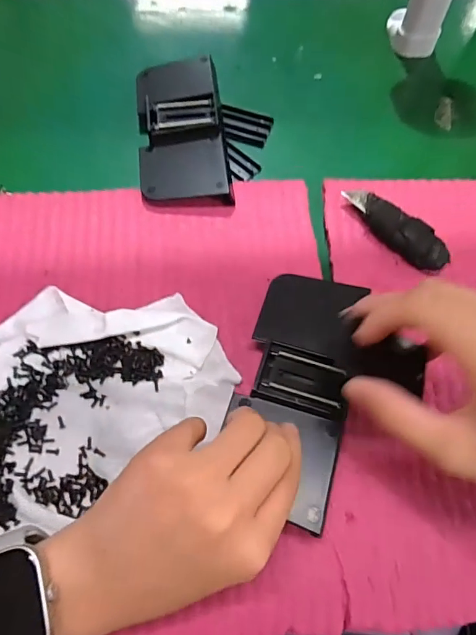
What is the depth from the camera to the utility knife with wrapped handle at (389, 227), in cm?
35.7
